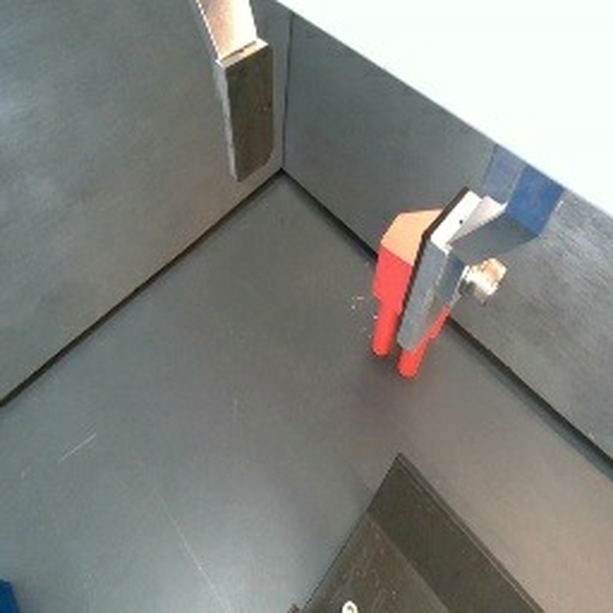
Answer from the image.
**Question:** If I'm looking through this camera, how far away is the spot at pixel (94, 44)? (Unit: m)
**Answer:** 0.325 m

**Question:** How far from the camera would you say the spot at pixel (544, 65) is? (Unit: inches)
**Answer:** 2.4 in

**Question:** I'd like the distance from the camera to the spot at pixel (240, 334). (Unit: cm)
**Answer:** 33.9 cm

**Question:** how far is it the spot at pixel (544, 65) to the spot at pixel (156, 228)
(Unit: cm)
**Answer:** 35.1 cm

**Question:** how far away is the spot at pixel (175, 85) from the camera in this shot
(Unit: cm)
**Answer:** 36.2 cm

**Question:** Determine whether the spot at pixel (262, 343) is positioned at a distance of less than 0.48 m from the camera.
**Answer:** yes

